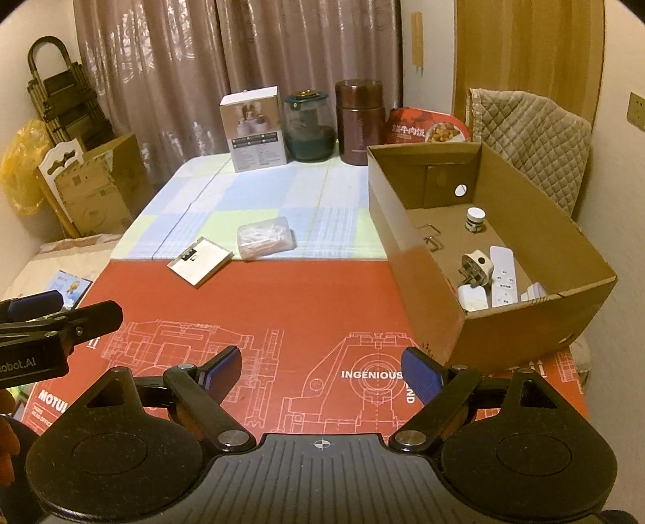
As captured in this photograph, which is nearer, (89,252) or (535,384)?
(535,384)

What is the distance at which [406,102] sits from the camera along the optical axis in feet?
4.055

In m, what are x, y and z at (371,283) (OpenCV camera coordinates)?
(0.068, 0.006, 0.414)

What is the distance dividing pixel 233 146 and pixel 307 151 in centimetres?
18.0

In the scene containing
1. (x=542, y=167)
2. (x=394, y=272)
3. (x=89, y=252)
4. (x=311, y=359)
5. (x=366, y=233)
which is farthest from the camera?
(x=89, y=252)

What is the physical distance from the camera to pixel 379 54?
1190mm

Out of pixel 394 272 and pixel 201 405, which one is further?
pixel 394 272

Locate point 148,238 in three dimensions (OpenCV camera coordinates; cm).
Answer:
(-36.1, -8.5, 55.0)

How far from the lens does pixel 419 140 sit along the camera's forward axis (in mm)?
620

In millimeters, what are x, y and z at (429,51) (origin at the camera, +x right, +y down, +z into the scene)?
(347, -735, 725)

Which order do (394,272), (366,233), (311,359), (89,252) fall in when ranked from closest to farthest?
(311,359) < (394,272) < (366,233) < (89,252)

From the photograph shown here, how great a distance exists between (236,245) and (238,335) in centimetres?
18.7

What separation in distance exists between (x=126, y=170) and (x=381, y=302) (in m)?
1.251

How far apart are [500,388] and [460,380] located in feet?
0.047

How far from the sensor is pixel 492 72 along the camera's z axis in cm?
53.9

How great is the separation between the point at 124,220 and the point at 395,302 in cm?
125.6

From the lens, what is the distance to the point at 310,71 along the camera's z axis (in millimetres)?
1247

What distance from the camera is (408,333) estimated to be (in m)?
0.350

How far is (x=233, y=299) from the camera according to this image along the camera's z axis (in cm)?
41.7

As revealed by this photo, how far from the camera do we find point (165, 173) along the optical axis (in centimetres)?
172.9

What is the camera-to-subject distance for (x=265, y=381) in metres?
0.323

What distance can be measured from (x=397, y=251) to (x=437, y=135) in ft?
1.318

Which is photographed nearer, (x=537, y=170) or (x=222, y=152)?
(x=537, y=170)
